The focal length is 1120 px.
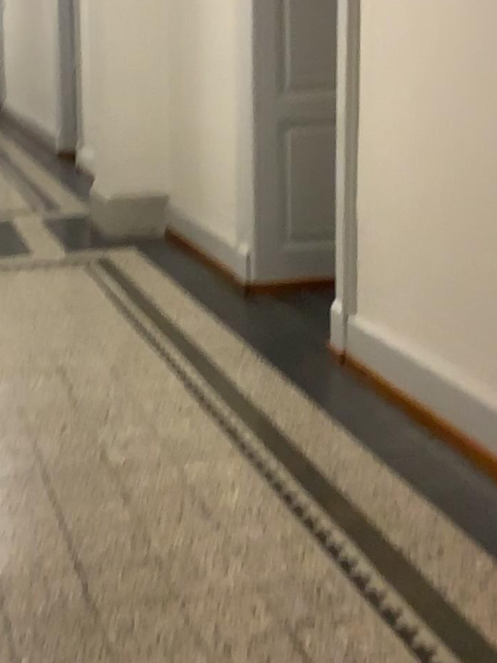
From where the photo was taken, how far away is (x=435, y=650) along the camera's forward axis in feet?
8.29

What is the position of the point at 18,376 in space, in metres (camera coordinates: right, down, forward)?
(-0.85, 0.17, 4.17)

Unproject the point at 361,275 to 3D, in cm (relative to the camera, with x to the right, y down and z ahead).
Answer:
(41, -21, 419)

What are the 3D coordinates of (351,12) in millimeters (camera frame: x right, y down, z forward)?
(369, -1128, 3921)

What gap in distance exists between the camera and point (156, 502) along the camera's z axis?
127 inches

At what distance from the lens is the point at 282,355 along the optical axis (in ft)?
14.7

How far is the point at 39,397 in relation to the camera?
3987mm

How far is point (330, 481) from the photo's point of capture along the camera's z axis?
3.33 metres

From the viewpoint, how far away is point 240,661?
8.18 feet

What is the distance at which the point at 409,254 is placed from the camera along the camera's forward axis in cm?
390

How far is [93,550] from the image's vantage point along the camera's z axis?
2.96 m

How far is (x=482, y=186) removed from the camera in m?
3.36
